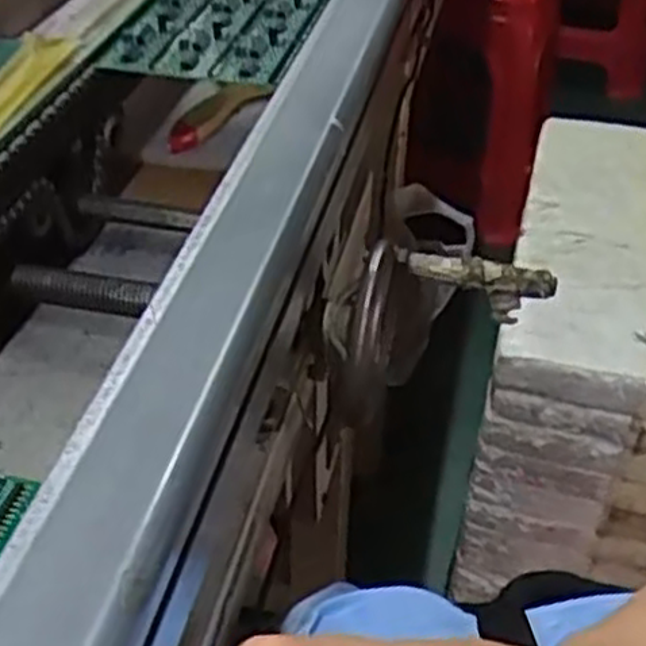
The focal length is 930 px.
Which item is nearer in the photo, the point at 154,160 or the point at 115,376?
the point at 115,376

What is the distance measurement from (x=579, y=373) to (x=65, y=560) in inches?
21.83

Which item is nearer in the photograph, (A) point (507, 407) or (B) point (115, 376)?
(B) point (115, 376)

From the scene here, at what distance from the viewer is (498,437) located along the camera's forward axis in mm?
812

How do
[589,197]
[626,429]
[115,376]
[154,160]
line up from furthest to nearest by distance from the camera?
[589,197], [626,429], [154,160], [115,376]

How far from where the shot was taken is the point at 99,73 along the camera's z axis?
57.7 cm

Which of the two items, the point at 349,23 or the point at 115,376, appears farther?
the point at 349,23

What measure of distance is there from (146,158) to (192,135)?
0.042 meters

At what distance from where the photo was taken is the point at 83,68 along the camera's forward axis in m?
0.571

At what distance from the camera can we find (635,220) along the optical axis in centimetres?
94.3

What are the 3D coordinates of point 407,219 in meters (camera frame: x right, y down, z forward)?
(0.090, -0.110, 0.995)

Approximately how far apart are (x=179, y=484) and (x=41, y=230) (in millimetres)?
281

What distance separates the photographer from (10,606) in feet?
0.863

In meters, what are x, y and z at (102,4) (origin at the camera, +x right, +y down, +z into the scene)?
(-0.147, -0.211, 0.623)

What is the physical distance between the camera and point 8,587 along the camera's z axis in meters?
0.269

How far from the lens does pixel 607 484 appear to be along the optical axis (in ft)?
2.651

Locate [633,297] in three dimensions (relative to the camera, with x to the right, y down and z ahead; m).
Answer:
(0.274, -0.022, 0.826)

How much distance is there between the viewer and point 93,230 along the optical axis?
60.4 centimetres

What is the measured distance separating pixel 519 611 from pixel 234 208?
232 mm

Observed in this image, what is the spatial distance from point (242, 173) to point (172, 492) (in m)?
0.209

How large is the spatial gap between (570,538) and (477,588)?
0.434 ft

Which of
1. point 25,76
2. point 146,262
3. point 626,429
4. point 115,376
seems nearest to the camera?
point 115,376

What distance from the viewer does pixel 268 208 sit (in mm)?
441
